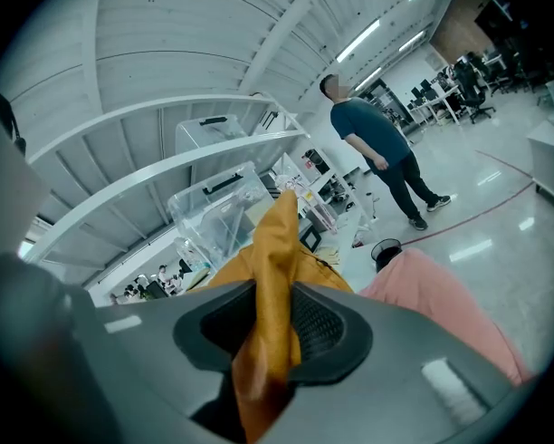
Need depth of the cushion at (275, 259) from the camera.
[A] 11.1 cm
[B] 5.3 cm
[A] 11.1 cm
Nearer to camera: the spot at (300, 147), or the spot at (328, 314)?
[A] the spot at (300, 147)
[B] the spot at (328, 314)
[B] the spot at (328, 314)
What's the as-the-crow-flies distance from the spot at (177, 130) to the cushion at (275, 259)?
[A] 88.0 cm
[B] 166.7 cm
[A] 88.0 cm
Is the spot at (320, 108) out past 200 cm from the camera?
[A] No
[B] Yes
[B] Yes
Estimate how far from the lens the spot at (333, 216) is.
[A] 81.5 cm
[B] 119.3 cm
[B] 119.3 cm
